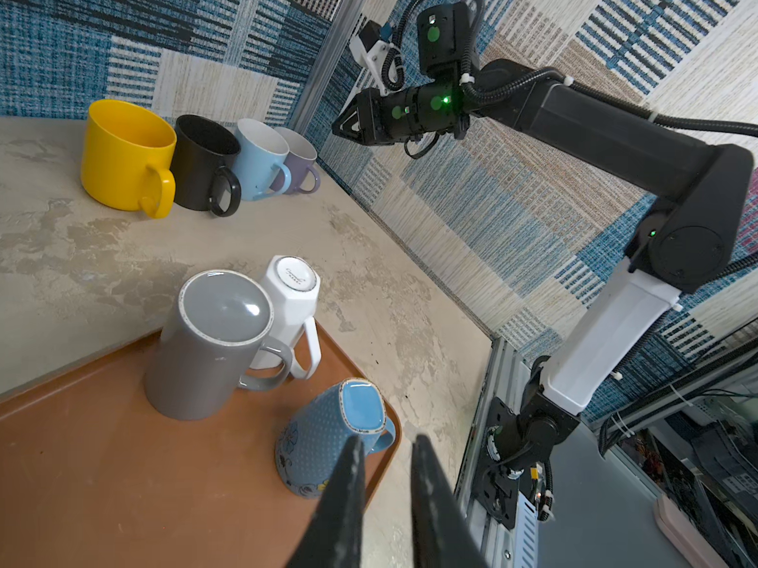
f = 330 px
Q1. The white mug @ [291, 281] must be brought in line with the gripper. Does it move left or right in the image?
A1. right

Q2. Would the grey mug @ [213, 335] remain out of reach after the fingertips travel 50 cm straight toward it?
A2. no

